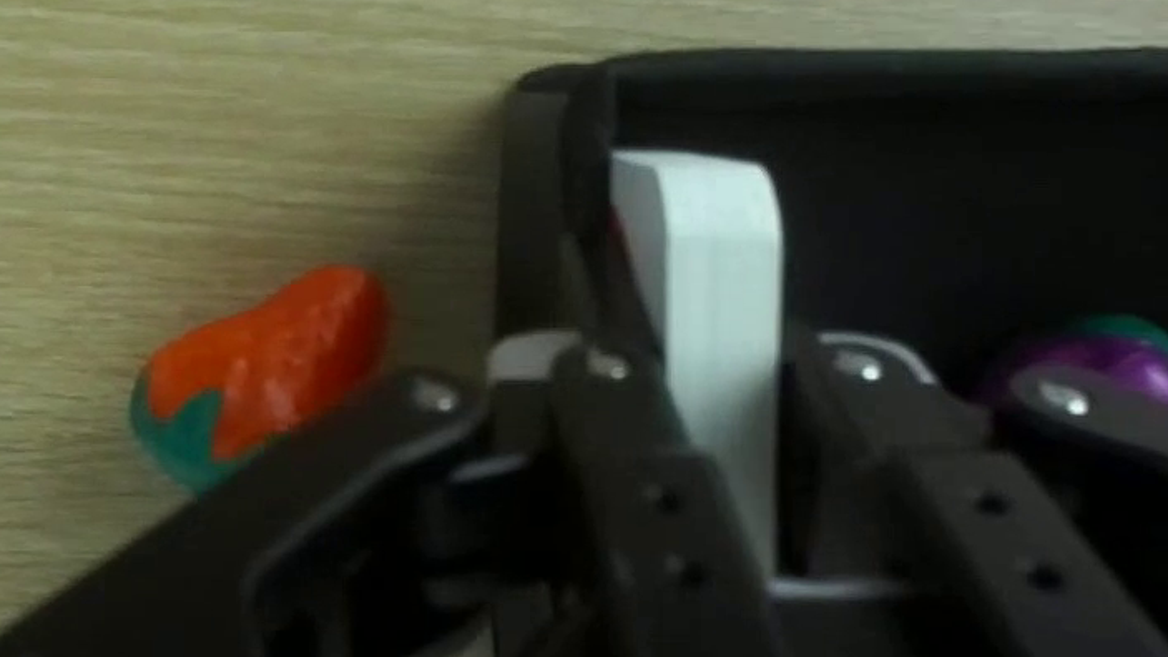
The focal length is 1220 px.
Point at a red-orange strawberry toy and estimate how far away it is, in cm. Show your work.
Pixel: (284, 355)
Edge pixels: (145, 443), (381, 288)
Size in pixels = √((381 − 145)² + (443 − 288)²) = 282 px
Real size ≈ 5.0 cm
Depth = focal length × real size / size in pixels = 1220 × 5.0 / 282 = 21.6 cm
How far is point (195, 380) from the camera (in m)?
0.20
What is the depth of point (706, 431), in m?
0.14
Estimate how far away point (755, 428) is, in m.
0.14
